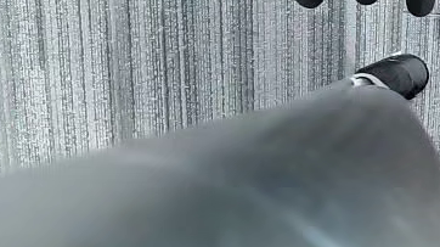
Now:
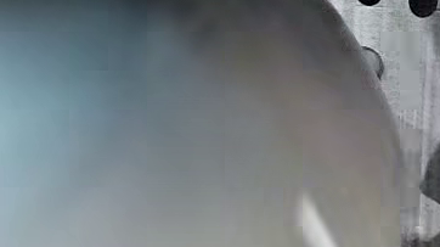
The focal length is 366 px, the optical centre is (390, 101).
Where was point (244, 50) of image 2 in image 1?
moved
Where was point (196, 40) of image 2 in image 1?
moved
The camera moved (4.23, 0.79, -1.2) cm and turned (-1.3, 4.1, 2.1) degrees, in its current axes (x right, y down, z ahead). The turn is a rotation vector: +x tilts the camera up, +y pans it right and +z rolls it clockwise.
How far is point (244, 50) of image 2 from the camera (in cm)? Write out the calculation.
Same point in image 1: it moved, so can't triangulate
Depth ≈ 8.6 cm
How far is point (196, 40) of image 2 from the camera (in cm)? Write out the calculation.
Same point in image 1: it moved, so can't triangulate
Depth ≈ 7.9 cm
